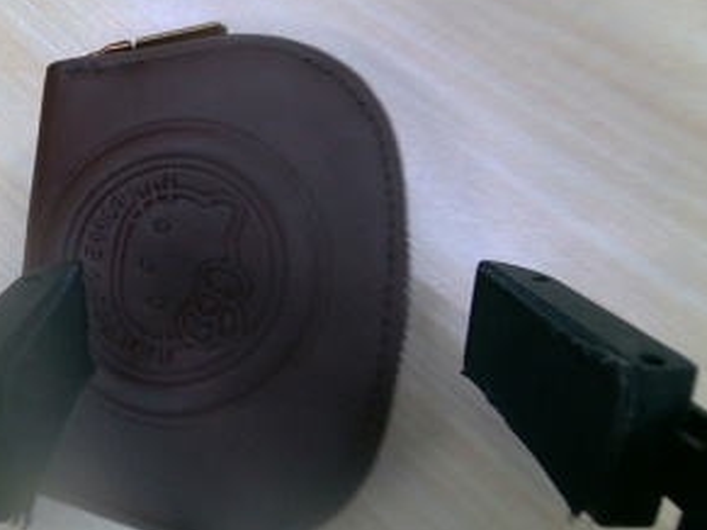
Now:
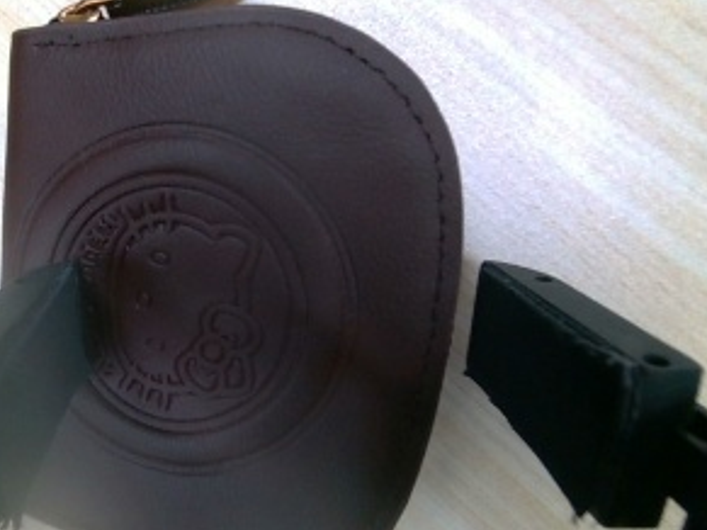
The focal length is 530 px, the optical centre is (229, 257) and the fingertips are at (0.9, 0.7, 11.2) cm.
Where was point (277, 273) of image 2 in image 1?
[260, 232]
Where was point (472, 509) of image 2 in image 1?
[461, 502]
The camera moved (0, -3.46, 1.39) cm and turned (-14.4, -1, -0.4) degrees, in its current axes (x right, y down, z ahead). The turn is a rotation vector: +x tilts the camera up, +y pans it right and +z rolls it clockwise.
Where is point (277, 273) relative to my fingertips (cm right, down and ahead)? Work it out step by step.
Match in image 1: (260, 232)
Lens distortion: small
Without the rotation = (260, 232) rotated by (14.4, 1, 0.4) degrees = (272, 94)
Parallax in y = 94 − 273 = -179 px
Pixels from centre = 94 − 257 = -163 px
Depth = (focal length × move down − pixels from centre × move ahead) ÷ parallax = (530 × (-3.46) − (-163) × 1.39) ÷ (-179) = (-1833.8 − (-226.57)) ÷ (-179) = -1607.23 ÷ (-179) = 9.0 cm
Right of the camera = (x − centre x) × depth ÷ focal length = (277 − 229) × 9.0 ÷ 530 = 0.8 cm
Down from the camera = (y − centre y) × depth ÷ focal length = (273 − 257) × 9.0 ÷ 530 = 0.3 cm
Offset = (right, down, depth) − fingertips = (0.8, 0.3, 9.0) − (0.9, 0.7, 11.2) = (-0.1, -0.4, -2.2) cm
Between the fingers? maybe
